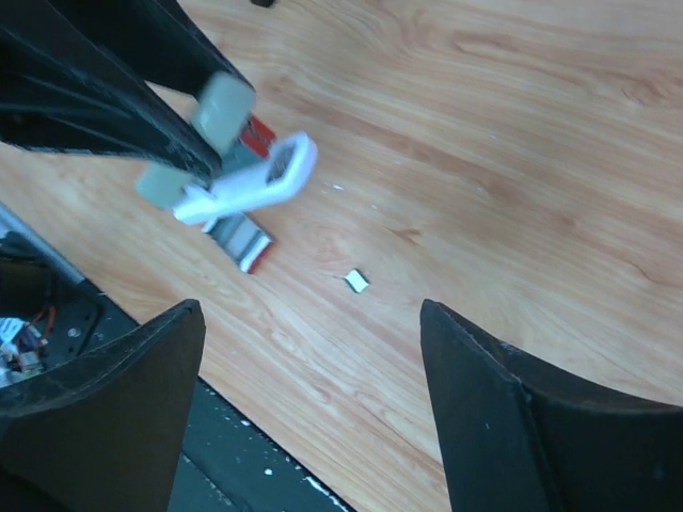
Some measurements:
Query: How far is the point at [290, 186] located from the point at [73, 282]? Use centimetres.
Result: 42.1 cm
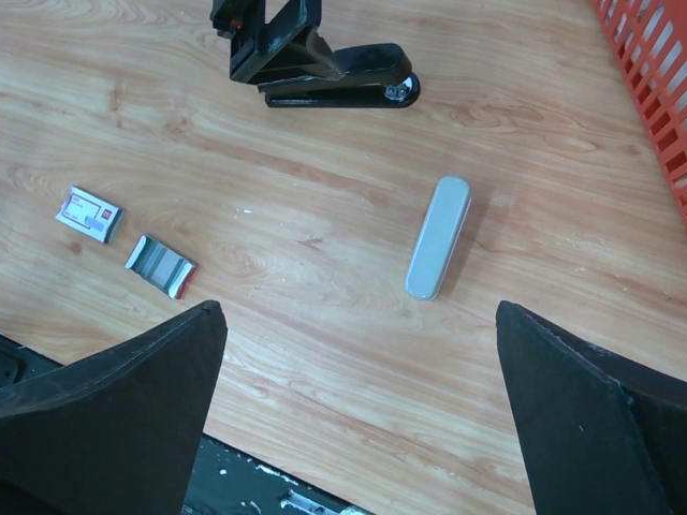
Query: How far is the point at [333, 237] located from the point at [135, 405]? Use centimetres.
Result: 34.7 cm
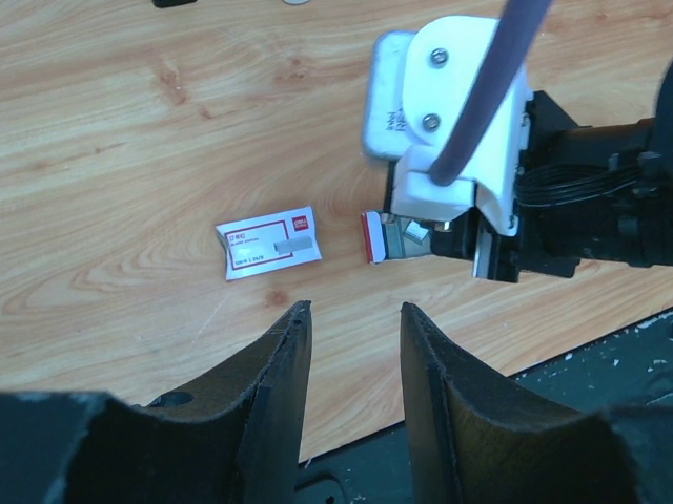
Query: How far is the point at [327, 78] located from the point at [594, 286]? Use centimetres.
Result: 27.4 cm
